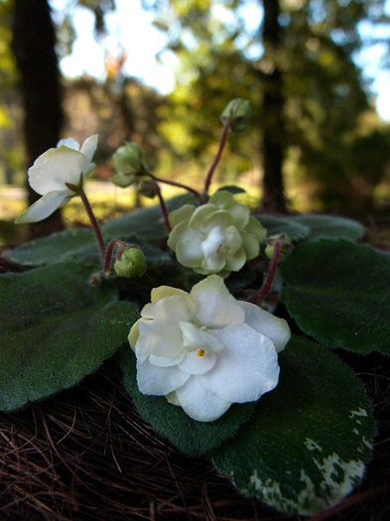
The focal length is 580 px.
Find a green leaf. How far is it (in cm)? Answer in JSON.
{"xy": [303, 436], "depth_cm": 14.5}
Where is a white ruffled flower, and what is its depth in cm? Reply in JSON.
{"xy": [206, 348], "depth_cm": 14.0}
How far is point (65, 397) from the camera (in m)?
0.171
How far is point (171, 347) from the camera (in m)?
0.144
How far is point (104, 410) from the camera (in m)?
0.168
